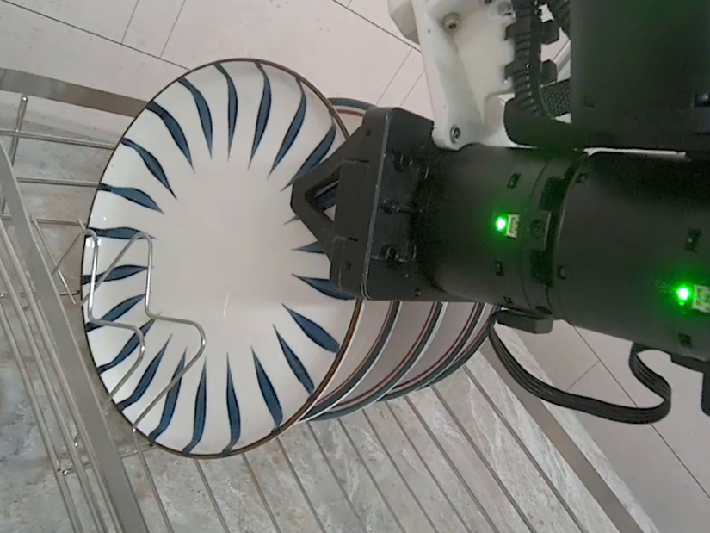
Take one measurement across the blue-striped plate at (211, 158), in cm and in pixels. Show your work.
Real span ≈ 19.9 cm
Opposite edges: (205, 66), (230, 453)
Span in the image = √((230 − 205)² + (453 − 66)²) = 388 px
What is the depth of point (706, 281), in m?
0.15
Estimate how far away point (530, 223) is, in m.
0.19
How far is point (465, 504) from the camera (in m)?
0.48
